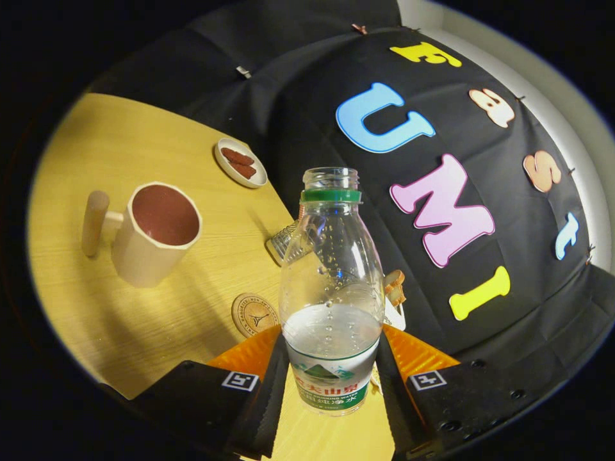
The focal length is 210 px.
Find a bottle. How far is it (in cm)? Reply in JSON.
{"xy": [330, 296], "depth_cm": 9.8}
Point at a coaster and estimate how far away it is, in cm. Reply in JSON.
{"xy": [254, 314], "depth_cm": 27.7}
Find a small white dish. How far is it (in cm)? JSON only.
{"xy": [234, 145], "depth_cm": 58.4}
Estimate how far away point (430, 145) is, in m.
0.605
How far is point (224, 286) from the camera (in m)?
0.282
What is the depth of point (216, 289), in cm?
26.5
